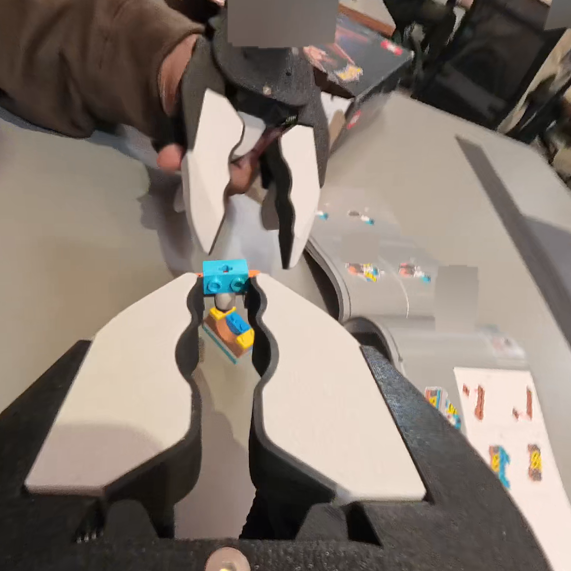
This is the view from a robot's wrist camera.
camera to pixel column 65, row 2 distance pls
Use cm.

26.6 cm.

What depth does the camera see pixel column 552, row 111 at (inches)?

98.1 in.

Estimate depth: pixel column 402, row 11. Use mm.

3748 mm.

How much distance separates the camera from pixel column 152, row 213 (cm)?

29.0 cm.

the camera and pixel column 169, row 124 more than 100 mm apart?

Yes.

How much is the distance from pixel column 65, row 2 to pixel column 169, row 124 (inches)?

4.3 in.

